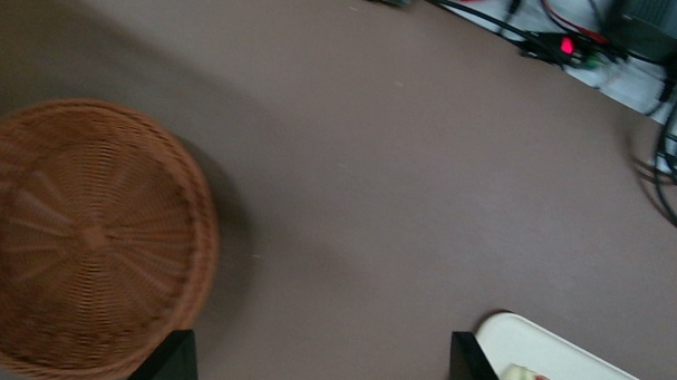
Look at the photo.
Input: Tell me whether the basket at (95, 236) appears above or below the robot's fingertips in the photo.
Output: In the photo, the basket at (95, 236) is above the robot's fingertips.
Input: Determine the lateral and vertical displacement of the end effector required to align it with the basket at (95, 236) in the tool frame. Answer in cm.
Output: The gripper should go 27.6 centimeters left and 4.1 centimeters down.
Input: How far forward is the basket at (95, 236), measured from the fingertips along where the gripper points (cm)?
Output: Estimated 30.9 centimeters.
